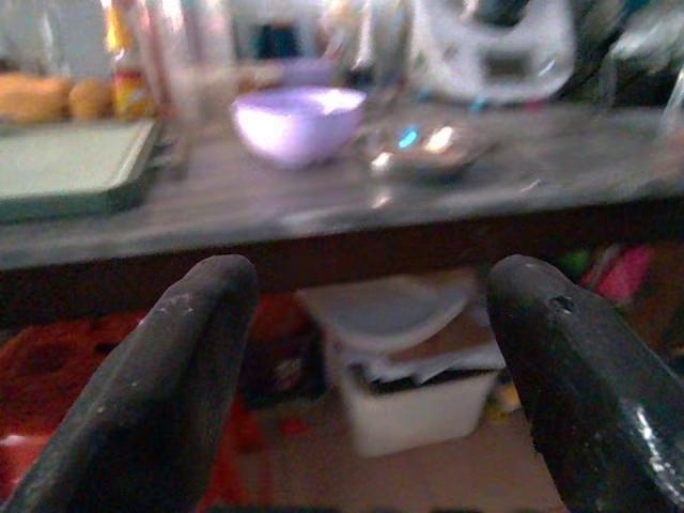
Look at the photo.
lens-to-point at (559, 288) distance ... 8 centimeters
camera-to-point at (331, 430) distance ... 98 centimeters
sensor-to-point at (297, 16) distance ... 82 centimeters
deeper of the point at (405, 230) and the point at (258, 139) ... the point at (258, 139)
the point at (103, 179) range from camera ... 39 centimeters
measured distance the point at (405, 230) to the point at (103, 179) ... 28 centimeters
